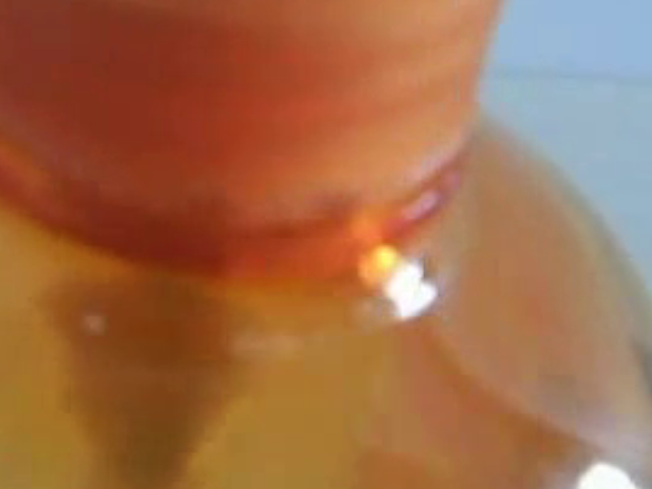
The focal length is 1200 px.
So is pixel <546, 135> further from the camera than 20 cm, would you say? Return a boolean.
true
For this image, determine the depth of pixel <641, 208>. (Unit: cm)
45.9 cm
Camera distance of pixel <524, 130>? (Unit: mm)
486 mm
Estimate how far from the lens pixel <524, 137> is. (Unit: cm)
48.0 cm
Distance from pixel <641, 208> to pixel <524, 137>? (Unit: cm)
5.1 cm
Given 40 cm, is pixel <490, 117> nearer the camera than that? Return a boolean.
false
